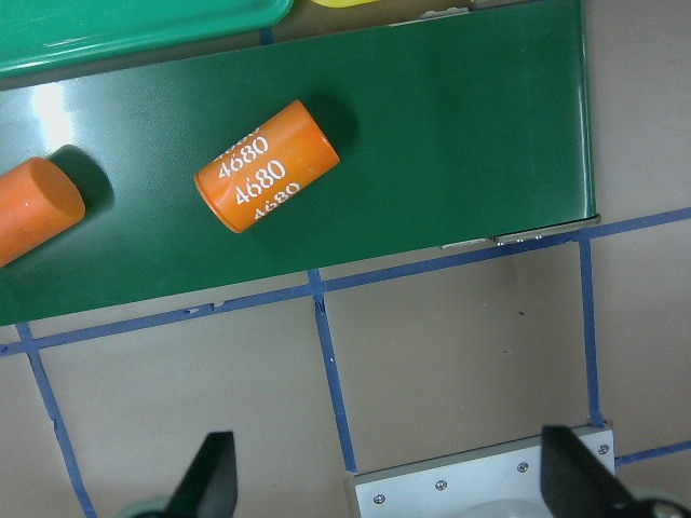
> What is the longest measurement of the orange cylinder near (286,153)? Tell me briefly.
0.082 m end to end.
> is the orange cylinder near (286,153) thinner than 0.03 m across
No.
